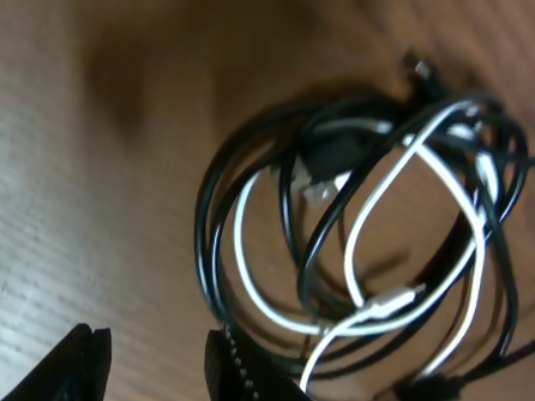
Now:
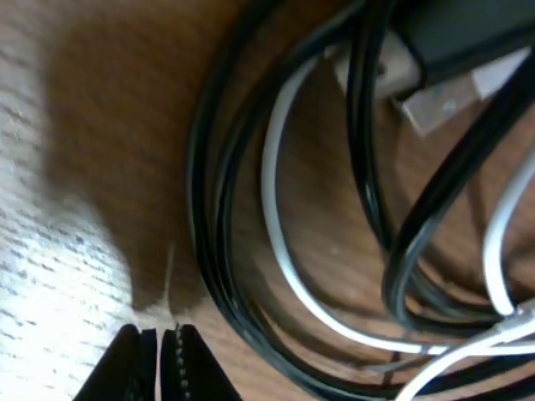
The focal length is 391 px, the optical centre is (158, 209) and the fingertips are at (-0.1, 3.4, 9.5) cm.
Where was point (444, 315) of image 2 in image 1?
[332, 310]
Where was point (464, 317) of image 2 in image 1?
[341, 311]
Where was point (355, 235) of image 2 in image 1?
[282, 259]
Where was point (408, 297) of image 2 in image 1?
[312, 298]
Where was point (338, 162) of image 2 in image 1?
[273, 219]
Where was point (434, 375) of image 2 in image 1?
[322, 349]
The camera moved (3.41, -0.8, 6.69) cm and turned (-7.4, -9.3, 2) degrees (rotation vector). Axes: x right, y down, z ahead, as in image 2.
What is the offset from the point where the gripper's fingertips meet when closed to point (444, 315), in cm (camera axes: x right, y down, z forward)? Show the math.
Same point in image 1: (332, 310)
Lens distortion: small
With the camera's turn undone = (332, 310) rotated by (7.4, 9.3, -2) degrees = (412, 257)
Parallax in y = 257 - 315 = -58 px
Pixels from centre = 257 - 209 = 48 px
Depth = (focal length · move down - pixels from centre · move ahead) / parallax = (391 · (-0.8) - 48 · 6.69) / (-58) = (-312.8 - 321.12) / (-58) = -633.92 / (-58) = 10.9 cm
Right of the camera = (x - centre x) · depth / focal length = (444 - 158) · 10.9 / 391 = 8.0 cm
Down from the camera = (y - centre y) · depth / focal length = (315 - 209) · 10.9 / 391 = 3.0 cm
From the fingertips = (right, down, depth) - fingertips = (8.0, 3.0, 10.9) - (-0.1, 3.4, 9.5) = (8.1, -0.4, 1.4) cm
Between the fingers? no
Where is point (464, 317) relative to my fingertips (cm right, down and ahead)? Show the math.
Same point in image 1: (341, 311)
Lens distortion: small
With the camera's turn undone = (341, 311) rotated by (7.4, 9.3, -2) degrees = (422, 258)
Parallax in y = 258 - 317 = -59 px
Pixels from centre = 258 - 209 = 49 px
Depth = (focal length · move down - pixels from centre · move ahead) / parallax = (391 · (-0.8) - 49 · 6.69) / (-59) = (-312.8 - 327.81) / (-59) = -640.61 / (-59) = 10.9 cm
Right of the camera ≈ 8.7 cm
Down from the camera ≈ 3.0 cm
From the fingertips = (right, down, depth) - fingertips = (8.7, 3.0, 10.9) - (-0.1, 3.4, 9.5) = (8.8, -0.4, 1.4) cm
Between the fingers? no
